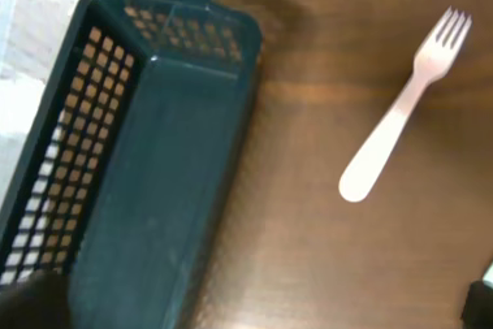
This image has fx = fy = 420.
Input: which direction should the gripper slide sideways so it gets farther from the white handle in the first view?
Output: Left.
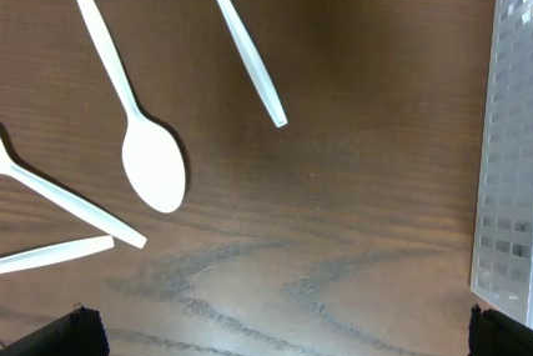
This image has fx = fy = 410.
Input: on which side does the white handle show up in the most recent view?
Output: Left.
